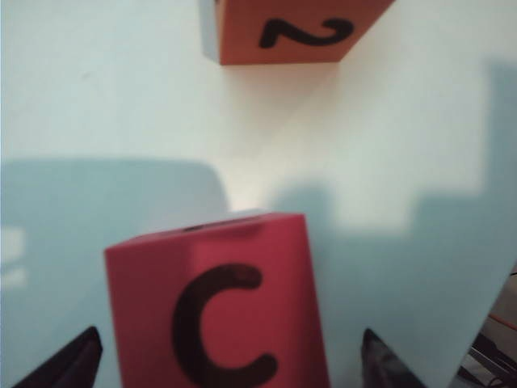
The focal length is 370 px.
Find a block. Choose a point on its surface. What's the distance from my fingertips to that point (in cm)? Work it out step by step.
Where the fingertips would meet: at (229, 342), depth ≈ 9.5 cm
Block: at (214, 306), depth ≈ 9.1 cm
Ahead = object depth - fingertip depth = 9.1 - 9.5 = -0.4 cm
Right of the fingertips ≈ -0.3 cm
Down from the fingertips ≈ -1.0 cm
Distance = √(ahead² + right² + down²) = √((-0.4)² + (-0.3)² + (-1.0)²) = 1.1 cm
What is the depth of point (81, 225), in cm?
13.4
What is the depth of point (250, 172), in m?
0.14
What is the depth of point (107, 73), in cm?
13.8
